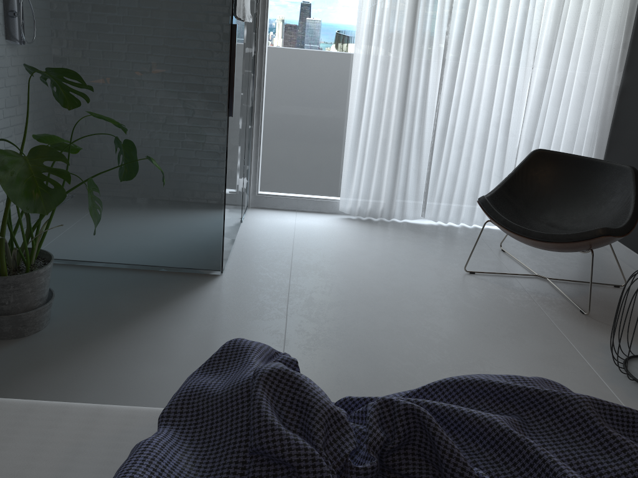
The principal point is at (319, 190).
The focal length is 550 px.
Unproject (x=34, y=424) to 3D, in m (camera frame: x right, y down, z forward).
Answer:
(-0.57, 0.47, 1.11)

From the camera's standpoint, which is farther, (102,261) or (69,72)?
(102,261)

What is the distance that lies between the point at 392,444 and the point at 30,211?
133cm

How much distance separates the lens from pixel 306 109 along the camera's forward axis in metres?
3.92

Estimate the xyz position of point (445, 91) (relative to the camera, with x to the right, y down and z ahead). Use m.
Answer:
(0.88, -0.68, 3.80)

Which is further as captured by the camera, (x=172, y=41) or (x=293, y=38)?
(x=293, y=38)

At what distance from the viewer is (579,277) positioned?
3.25 metres

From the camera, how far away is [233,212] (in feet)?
10.4

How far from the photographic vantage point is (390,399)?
0.95 meters

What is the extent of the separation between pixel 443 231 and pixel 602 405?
290cm

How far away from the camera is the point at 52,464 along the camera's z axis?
1015mm

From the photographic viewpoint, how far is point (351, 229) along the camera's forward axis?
3.75 m

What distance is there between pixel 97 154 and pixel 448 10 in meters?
2.38

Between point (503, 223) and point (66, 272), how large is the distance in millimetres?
2262

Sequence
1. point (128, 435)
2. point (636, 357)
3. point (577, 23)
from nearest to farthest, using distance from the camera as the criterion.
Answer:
1. point (128, 435)
2. point (636, 357)
3. point (577, 23)

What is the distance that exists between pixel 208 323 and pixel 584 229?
83.3 inches

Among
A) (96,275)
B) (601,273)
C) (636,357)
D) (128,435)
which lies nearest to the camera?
(128,435)

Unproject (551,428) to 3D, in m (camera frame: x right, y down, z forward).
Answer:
(0.41, 0.43, 0.98)

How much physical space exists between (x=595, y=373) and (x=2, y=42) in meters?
3.01

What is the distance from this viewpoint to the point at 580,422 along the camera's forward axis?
37.8 inches

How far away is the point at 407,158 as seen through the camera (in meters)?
3.88

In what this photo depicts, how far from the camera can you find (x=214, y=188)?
109 inches

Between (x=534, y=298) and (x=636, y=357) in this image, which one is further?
(x=534, y=298)
